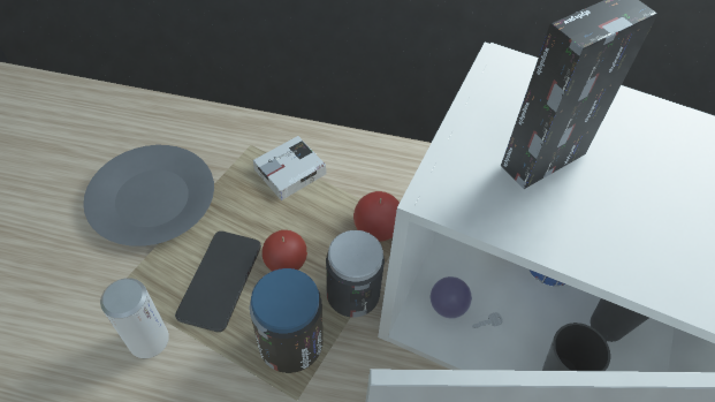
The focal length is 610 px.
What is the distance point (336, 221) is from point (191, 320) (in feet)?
0.864

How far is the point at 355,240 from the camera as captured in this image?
0.814 m

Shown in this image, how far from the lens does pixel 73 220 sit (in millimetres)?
959

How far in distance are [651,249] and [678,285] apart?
42mm

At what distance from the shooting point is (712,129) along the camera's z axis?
2.242 ft

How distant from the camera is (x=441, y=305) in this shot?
0.831 m

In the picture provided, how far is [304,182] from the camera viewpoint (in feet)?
3.283

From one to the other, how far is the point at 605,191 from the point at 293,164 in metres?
0.526

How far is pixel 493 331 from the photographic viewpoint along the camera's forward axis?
2.813 feet

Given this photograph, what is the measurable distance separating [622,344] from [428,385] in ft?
1.546

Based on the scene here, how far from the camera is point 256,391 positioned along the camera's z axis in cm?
81.4

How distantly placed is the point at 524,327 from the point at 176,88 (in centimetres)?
110.4

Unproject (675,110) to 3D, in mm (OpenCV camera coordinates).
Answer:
(371, -106, 700)

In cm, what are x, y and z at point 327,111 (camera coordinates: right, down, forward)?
(-7.4, -22.4, 152.4)

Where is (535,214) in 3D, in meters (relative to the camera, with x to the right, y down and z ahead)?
(0.178, 0.014, 0.606)

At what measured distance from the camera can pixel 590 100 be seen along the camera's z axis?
0.555 meters

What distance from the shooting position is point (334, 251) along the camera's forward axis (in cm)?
80.2

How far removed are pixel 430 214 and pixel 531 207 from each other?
10.4 cm
